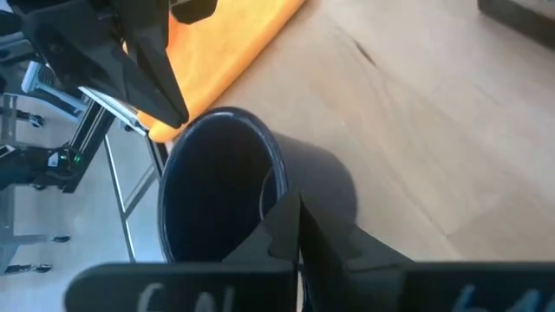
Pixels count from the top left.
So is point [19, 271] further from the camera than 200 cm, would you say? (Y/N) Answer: Y
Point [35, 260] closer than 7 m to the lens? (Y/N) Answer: Y
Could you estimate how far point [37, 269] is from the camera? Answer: 322.4 cm
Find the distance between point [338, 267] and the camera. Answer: 6.4 cm
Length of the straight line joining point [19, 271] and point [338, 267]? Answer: 482.0 cm
